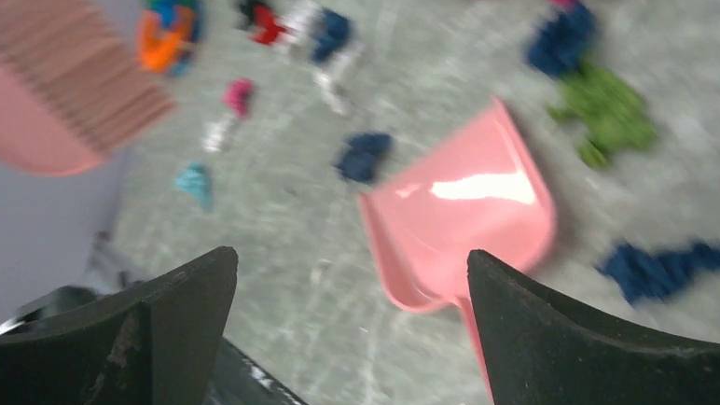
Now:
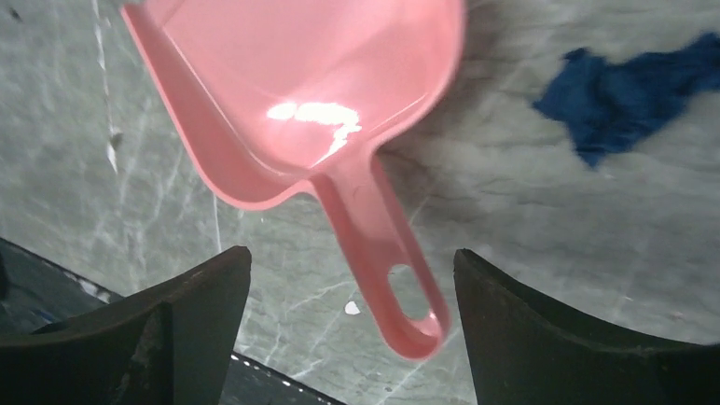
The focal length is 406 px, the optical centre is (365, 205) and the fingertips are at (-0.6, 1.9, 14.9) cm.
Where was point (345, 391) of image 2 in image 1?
out of view
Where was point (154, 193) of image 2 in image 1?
[336, 305]
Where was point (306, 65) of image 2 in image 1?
[456, 236]
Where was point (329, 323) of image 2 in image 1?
out of view
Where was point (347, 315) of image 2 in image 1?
out of view
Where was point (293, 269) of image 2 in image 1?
[423, 371]
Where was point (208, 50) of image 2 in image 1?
[401, 222]
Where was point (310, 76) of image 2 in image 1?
[457, 242]
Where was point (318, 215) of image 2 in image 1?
[449, 332]
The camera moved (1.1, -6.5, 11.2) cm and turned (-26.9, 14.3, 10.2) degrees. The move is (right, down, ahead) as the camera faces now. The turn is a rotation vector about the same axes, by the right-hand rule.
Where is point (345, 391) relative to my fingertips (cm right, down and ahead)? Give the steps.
Match in image 1: out of view, so can't triangulate
Depth ≈ 24.5 cm
Right of the camera = (x - centre x) × depth / focal length = (345 - 365) × 24.5 / 406 = -1.2 cm
Down from the camera = (y - centre y) × depth / focal length = (391 - 205) × 24.5 / 406 = 11.2 cm
From the fingertips = (right, down, depth) - fingertips = (-1.2, 11.2, 24.5) - (-0.6, 1.9, 14.9) = (-0.6, 9.3, 9.6) cm
Between the fingers? no
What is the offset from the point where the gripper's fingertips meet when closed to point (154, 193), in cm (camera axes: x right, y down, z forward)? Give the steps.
Match in image 1: (336, 305)
Lens distortion: small
Without the rotation = (336, 305) rotated by (26.9, -14.3, -10.2) degrees = (231, 124)
Parallax in x = 231 - 154 = 77 px
Pixels from centre = 231 - 365 = -134 px
Depth = (focal length × move right - pixels from centre × move ahead) / parallax = (406 × 1.1 - (-134) × 11.2) / 77 = (446.6 - (-1500.8)) / 77 = 1947.4 / 77 = 25.3 cm
Right of the camera ≈ -13.3 cm
Down from the camera ≈ -0.7 cm
From the fingertips = (right, down, depth) - fingertips = (-13.3, -0.7, 25.3) - (-0.6, 1.9, 14.9) = (-12.7, -2.6, 10.4) cm
Between the fingers? no
